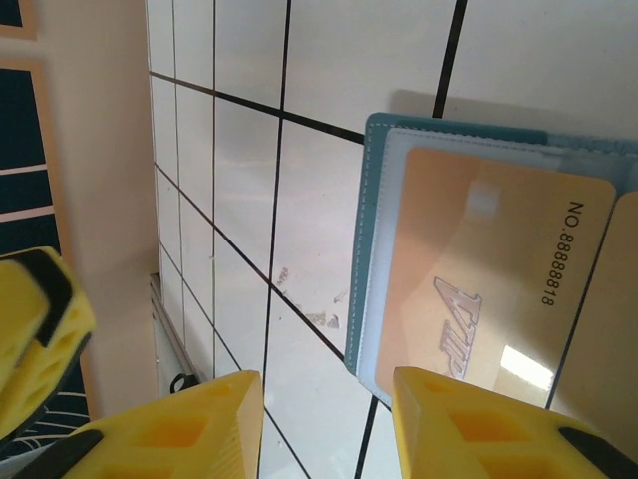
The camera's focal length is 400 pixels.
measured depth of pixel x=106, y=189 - 504mm
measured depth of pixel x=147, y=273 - 583mm
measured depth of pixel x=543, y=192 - 87mm
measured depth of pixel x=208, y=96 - 283mm
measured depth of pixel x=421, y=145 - 113mm
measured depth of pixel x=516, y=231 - 94mm
